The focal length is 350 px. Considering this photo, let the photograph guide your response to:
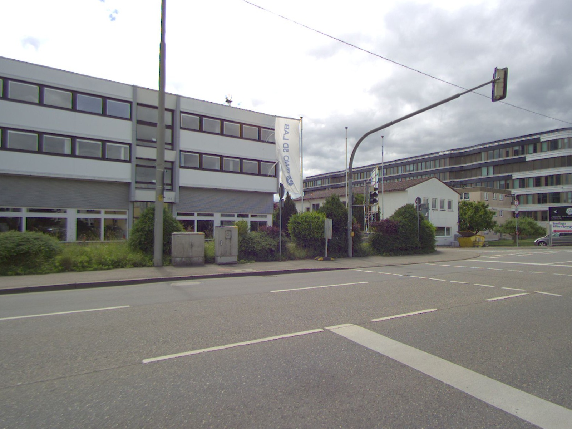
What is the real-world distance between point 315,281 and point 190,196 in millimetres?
27021

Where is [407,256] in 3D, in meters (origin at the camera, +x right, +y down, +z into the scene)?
(5.73, 1.89, 16.68)

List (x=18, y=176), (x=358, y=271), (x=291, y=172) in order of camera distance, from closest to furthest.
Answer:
(x=358, y=271) → (x=291, y=172) → (x=18, y=176)

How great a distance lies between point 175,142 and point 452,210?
36334 mm

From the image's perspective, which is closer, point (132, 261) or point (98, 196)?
point (132, 261)

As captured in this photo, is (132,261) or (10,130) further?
(10,130)

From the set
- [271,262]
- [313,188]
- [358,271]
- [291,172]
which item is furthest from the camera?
[313,188]

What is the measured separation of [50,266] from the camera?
10.6 m

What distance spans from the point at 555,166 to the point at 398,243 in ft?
237

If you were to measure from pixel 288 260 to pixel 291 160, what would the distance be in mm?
7158

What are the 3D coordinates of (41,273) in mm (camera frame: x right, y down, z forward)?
(-6751, 1562, 9716)

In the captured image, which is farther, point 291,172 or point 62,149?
point 62,149

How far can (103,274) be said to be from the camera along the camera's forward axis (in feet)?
31.7

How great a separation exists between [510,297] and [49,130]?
31454 millimetres

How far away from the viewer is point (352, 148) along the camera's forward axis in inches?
647

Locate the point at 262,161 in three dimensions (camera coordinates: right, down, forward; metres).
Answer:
(-2.76, -5.95, 41.07)

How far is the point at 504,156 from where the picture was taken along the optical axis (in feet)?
260

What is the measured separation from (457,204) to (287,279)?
50.8m

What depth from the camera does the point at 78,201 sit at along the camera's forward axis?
2885cm

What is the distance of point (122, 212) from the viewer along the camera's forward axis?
3083 centimetres

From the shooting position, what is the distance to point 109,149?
35392 mm

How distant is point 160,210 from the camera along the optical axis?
1223 cm

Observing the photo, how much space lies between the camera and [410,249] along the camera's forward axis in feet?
62.1
